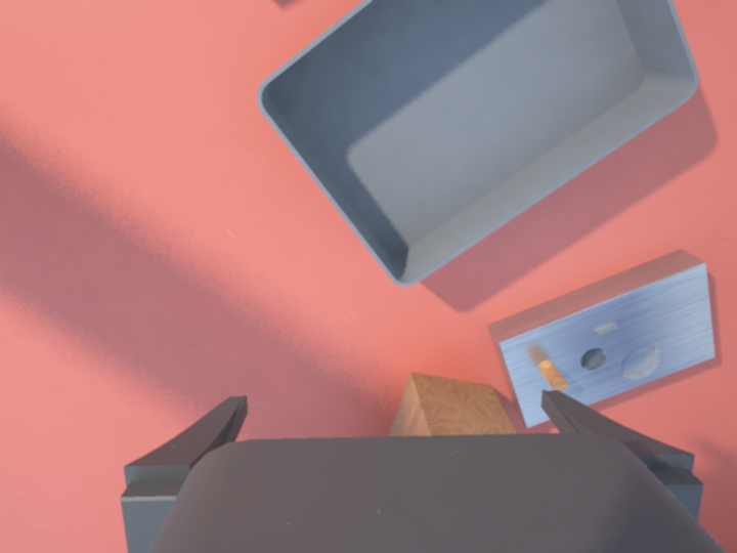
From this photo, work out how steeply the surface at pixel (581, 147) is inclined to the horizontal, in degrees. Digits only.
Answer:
90
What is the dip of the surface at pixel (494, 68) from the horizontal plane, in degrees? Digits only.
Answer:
0
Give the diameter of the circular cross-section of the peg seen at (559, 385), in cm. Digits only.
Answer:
0.9
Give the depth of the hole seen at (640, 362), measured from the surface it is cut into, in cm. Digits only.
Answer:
0.5
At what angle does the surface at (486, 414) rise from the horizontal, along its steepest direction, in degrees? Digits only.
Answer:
90
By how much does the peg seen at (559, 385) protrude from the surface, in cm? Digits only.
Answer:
1.9
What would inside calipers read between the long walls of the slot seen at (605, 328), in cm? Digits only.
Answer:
0.7
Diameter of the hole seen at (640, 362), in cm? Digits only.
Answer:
2.6
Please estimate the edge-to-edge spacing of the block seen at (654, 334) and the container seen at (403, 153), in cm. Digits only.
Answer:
7.5
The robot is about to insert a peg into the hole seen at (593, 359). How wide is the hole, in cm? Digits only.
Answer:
1.7
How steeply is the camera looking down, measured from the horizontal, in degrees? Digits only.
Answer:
64
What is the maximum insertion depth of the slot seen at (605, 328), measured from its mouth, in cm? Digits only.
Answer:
0.4
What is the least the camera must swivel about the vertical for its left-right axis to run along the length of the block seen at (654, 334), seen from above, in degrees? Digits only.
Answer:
22
